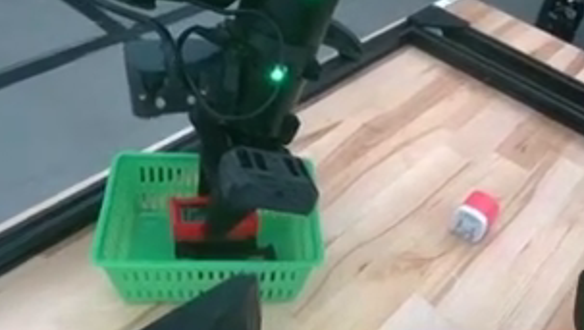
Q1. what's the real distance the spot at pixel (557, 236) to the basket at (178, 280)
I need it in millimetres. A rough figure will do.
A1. 343 mm

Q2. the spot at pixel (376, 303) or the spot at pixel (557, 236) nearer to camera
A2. The spot at pixel (376, 303)

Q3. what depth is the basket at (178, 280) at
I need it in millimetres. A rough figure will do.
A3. 440 mm

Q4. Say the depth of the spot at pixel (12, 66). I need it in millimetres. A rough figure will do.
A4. 2238 mm

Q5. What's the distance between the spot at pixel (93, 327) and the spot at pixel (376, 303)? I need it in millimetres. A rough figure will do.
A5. 205 mm

